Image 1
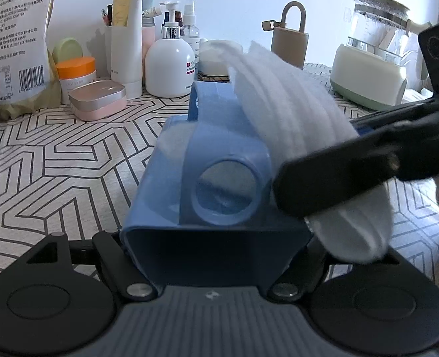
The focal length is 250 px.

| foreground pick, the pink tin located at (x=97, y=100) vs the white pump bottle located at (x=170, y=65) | The pink tin |
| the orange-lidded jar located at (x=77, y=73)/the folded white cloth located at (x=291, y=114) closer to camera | The folded white cloth |
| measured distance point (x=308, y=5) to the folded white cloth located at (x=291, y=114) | 695 mm |
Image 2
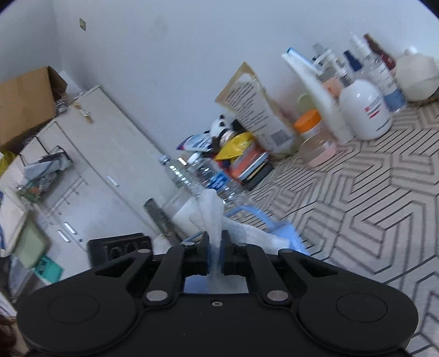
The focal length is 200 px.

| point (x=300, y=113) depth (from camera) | 405 mm |
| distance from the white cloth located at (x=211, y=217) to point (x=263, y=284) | 69 mm |
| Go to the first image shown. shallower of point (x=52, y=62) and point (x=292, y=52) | Point (x=52, y=62) |
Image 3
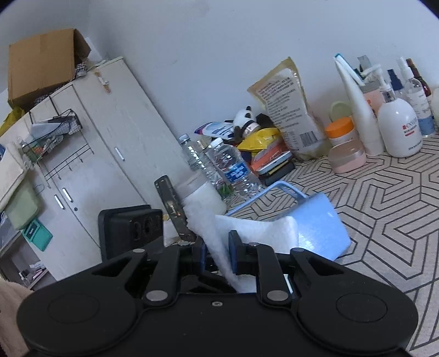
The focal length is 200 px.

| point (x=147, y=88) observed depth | 1048 mm |
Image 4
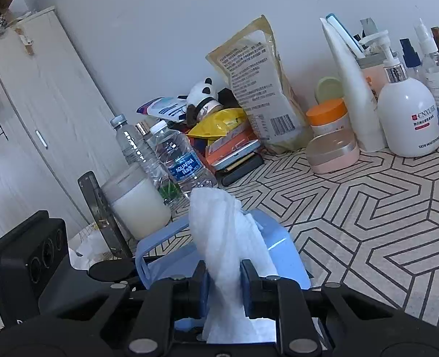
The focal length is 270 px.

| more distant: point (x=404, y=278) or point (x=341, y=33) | Point (x=341, y=33) |
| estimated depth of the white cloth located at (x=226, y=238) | 125 mm |
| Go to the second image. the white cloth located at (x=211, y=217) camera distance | 126 mm |
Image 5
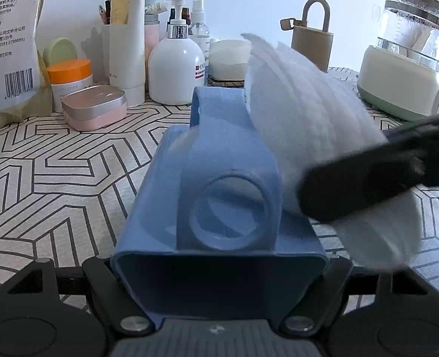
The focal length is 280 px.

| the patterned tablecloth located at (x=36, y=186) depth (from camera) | 196 mm |
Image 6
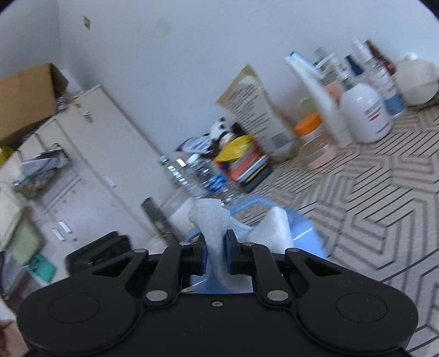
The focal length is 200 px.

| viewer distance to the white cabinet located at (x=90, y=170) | 964 mm |
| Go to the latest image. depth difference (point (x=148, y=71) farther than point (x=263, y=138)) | 281 mm |
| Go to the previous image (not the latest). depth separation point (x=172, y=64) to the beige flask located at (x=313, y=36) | 104 mm |
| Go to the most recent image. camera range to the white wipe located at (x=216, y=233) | 125 mm |
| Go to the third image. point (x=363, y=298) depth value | 47 mm |
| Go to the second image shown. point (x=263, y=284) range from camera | 62 mm |
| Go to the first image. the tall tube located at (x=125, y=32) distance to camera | 262 mm |
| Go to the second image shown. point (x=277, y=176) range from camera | 422 mm |
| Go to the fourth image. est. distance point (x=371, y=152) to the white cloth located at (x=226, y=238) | 271 mm |
